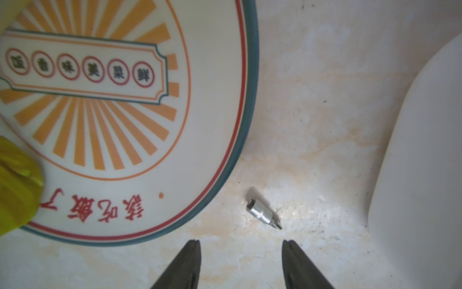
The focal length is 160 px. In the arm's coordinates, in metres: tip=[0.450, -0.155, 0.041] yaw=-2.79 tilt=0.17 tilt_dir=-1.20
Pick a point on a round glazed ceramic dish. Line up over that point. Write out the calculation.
Round glazed ceramic dish: pixel (129, 79)
Spot straight below the gripper: (234, 208)
Gap right in the picture ~ -0.060 m
Gap up in the picture ~ 0.085 m
Picture right, in the arm's axes = (cos(yaw), sin(yaw)) = (cos(-2.79), sin(-2.79)) = (-0.939, -0.344)
Picture up, in the arm's axes = (-sin(yaw), cos(yaw)) = (0.344, -0.939)
Move = gap right * picture right + gap up * picture up = -0.060 * (-0.939, -0.344) + 0.085 * (0.344, -0.939) = (0.086, -0.059) m
Target = tip + move = (0.450, -0.155) + (0.086, -0.059) = (0.536, -0.214) m
Distance to move = sqrt(0.086**2 + (-0.059)**2) = 0.104 m
Lined up already (within 0.02 m)? 0.104 >= 0.02, so no
